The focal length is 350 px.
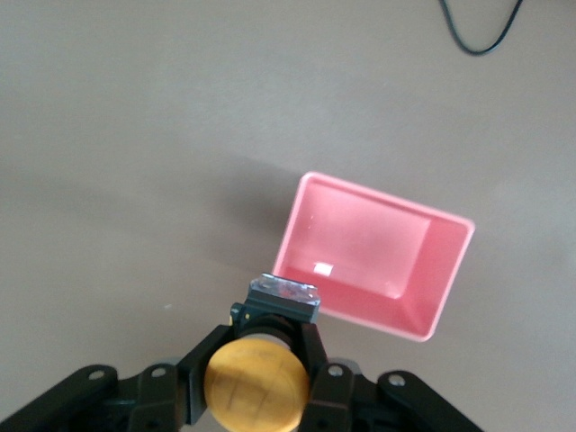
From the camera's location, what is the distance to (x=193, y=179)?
349 millimetres

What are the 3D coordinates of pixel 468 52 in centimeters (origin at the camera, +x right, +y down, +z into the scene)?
(16.6, -15.3, 32.1)

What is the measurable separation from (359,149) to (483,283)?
18.9 cm

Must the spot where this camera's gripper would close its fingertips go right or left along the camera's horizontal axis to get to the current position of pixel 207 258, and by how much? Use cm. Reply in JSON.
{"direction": "left", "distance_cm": 7.5}

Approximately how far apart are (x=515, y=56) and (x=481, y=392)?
0.34 metres

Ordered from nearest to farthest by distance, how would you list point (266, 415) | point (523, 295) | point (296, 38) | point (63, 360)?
point (266, 415), point (296, 38), point (523, 295), point (63, 360)

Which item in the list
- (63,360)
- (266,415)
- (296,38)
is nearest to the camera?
(266,415)

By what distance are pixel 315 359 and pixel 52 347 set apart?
0.39 metres

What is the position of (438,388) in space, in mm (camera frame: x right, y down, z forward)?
(162, 186, 376)

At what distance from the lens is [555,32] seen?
0.32 meters

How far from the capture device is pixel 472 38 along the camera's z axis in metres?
0.32

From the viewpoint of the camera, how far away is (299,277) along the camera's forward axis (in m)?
0.35

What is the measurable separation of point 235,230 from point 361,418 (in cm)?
26.7

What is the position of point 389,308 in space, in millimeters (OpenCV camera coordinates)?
(97, 89, 340)

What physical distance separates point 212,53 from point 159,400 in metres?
0.32

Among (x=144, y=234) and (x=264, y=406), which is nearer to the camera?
(x=264, y=406)

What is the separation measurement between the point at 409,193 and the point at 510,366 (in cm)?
22.1

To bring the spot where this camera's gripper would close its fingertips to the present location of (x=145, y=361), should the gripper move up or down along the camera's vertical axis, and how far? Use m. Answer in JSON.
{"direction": "down", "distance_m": 0.099}

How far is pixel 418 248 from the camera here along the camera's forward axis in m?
0.35

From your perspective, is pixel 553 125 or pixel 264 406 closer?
pixel 264 406

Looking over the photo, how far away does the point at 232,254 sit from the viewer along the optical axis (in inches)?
14.18

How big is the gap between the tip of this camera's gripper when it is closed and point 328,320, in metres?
0.22

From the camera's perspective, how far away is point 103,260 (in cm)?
36.6

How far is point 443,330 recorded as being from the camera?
0.37 m

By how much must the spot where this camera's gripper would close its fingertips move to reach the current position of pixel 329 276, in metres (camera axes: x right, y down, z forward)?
(0.052, 0.001, 0.195)

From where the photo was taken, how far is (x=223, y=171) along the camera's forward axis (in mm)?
347

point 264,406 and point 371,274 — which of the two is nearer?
point 264,406
